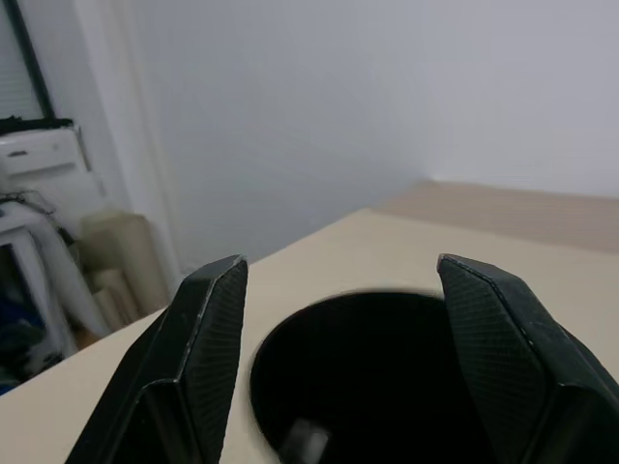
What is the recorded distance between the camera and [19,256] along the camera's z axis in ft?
2.82

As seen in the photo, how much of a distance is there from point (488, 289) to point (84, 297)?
115.3 cm

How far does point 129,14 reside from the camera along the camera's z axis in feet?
3.21

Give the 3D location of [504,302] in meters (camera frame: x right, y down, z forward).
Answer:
(0.036, 0.013, 0.070)

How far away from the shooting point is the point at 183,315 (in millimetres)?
68

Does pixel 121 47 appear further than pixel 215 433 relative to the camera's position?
Yes

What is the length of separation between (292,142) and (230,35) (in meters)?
0.27

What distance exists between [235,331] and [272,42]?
2.616ft

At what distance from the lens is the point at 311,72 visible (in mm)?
755

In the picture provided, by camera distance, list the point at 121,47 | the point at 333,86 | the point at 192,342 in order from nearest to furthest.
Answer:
the point at 192,342
the point at 333,86
the point at 121,47

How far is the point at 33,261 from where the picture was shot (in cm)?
87.4

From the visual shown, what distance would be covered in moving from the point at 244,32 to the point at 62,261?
0.71 metres

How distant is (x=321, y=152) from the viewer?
80.1cm

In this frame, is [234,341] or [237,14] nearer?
[234,341]

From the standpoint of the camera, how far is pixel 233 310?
0.279 feet

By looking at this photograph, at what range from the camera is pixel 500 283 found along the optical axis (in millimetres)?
74

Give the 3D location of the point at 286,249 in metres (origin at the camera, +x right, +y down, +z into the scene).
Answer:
(-0.030, 0.022, 0.502)
